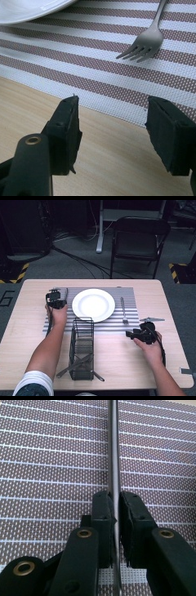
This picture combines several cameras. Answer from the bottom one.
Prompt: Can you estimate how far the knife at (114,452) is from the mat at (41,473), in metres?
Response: Around 0.050 m

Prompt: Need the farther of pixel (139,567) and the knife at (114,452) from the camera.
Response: The knife at (114,452)

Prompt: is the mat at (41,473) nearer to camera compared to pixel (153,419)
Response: Yes

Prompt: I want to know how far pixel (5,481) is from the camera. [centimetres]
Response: Around 11.0 cm

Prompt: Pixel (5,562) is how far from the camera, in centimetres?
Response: Around 9.2 cm

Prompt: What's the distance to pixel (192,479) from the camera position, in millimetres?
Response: Around 140 mm

